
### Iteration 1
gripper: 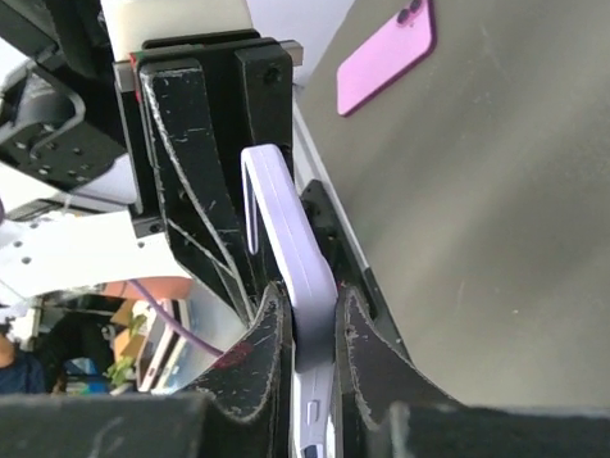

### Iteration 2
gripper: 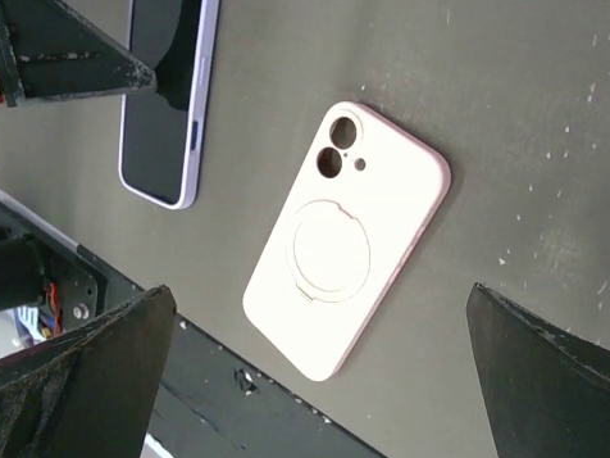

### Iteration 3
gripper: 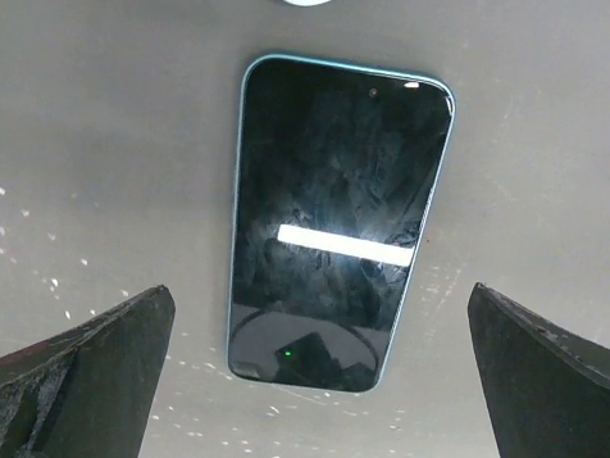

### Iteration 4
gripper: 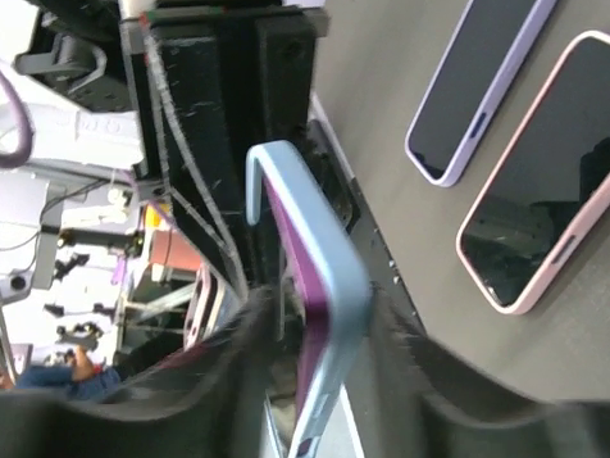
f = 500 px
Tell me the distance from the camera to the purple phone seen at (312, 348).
I'd estimate 14.3cm.
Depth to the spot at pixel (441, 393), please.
Around 7.4cm.
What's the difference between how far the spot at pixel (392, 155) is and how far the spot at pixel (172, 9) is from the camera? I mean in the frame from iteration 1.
The spot at pixel (392, 155) sits 28.4cm further back.
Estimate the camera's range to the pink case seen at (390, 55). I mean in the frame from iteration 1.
The camera is 50.4cm from the pink case seen at (390, 55).
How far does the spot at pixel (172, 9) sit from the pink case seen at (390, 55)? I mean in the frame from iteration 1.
It's about 34.8cm.
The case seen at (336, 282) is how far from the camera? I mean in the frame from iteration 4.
Close to 12.7cm.
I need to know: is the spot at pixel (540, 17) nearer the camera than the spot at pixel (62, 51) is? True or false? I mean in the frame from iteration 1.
False
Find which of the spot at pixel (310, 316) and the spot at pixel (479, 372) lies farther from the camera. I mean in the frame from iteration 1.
The spot at pixel (479, 372).
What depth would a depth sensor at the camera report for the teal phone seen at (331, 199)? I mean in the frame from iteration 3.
Looks like 18.7cm.
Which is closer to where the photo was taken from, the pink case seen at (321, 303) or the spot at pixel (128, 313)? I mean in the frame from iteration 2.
It looks like the spot at pixel (128, 313) is nearer.
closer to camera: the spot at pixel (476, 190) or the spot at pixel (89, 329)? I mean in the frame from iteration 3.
It's the spot at pixel (89, 329).
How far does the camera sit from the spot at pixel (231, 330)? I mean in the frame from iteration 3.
It's roughly 22.1cm from the lens.
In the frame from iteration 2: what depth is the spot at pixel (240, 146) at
Maybe 31.6cm.
